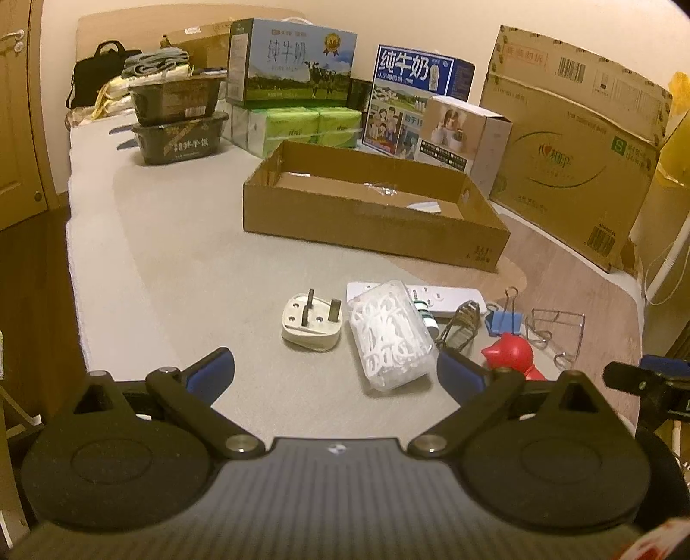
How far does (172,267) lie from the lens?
322 mm

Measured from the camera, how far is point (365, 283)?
33.5cm

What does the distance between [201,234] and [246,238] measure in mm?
59

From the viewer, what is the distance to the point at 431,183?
550mm

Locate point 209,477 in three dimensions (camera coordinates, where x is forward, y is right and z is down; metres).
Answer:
(0.048, -0.024, 0.038)

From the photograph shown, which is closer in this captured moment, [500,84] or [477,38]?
[500,84]

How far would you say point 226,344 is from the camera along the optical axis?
0.257 m

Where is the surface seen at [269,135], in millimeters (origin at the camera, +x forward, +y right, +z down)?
(588, -132, -272)

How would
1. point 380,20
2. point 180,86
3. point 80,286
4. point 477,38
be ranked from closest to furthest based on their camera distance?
1. point 80,286
2. point 180,86
3. point 477,38
4. point 380,20

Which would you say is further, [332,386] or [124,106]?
[124,106]

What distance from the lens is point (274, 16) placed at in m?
1.408

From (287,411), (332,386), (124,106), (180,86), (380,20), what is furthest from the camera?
(380,20)

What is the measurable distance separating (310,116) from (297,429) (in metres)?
0.607

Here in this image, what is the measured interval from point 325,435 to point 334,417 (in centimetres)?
1.7

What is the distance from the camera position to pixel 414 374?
23.0cm

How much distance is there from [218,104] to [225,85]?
1.92 inches

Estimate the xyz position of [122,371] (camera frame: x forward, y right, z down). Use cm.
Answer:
(21.4, -17.6, 8.2)

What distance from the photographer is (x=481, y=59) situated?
3.258 feet

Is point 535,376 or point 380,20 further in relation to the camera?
point 380,20

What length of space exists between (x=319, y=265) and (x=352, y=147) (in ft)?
1.645

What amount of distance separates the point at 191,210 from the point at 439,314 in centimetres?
35.3

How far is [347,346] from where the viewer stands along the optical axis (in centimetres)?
27.7

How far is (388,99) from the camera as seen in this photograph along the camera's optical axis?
2.277ft
